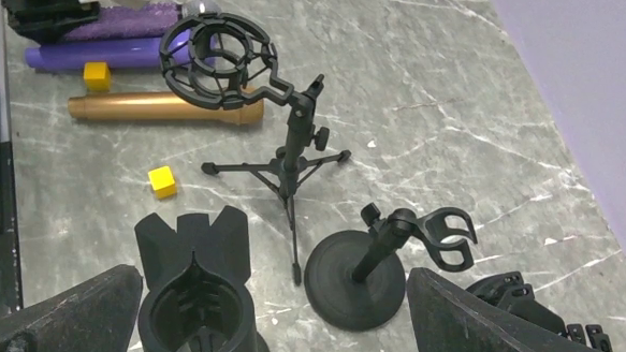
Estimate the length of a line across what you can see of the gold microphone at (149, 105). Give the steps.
True span ≈ 23.4 cm
Opposite edges: (68, 103), (263, 110)
Apparent span = √((263 − 68)² + (110 − 103)²) = 195 px
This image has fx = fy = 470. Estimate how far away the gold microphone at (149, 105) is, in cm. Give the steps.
Depth = focal length × true span / apparent span = 470 × 23.4 / 195 = 56.4 cm
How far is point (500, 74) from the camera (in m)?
0.671
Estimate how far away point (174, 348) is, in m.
0.193
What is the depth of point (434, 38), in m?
0.683
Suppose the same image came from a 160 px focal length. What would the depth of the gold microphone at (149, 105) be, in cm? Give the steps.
Depth = focal length × true span / apparent span = 160 × 23.4 / 195 = 19.2 cm
